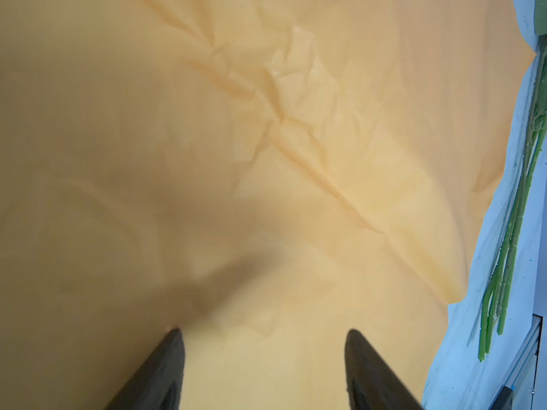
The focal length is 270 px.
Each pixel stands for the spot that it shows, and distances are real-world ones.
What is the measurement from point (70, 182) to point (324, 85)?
0.099 metres

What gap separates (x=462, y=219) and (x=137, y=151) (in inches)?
10.21

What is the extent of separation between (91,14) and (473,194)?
0.988ft

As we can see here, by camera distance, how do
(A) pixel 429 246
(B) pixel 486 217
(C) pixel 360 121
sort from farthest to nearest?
(B) pixel 486 217 → (A) pixel 429 246 → (C) pixel 360 121

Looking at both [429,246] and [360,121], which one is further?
[429,246]

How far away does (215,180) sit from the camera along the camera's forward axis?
0.313 ft

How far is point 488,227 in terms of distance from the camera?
298 mm

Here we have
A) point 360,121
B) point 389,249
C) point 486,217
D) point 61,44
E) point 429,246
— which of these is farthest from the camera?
point 486,217

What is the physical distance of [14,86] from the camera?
6.2 cm

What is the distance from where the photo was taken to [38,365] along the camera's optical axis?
7.3 cm

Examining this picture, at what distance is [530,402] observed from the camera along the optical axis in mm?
583

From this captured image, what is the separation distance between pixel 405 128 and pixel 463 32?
0.106 meters

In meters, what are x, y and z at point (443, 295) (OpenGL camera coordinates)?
(0.142, -0.070, -0.232)

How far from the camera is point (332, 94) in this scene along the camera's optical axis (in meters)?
0.121

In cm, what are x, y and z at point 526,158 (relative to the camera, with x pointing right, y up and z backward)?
(31.0, 5.4, -33.5)

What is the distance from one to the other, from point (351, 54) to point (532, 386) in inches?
30.95

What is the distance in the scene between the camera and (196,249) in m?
0.095

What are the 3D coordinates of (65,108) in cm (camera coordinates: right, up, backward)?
(-5.4, 2.4, -6.8)

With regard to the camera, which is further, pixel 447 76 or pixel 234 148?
pixel 447 76

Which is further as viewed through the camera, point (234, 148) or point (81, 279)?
point (234, 148)

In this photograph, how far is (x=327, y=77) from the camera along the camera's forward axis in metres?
0.117

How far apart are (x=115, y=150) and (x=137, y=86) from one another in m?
0.019

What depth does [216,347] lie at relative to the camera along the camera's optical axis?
106 mm
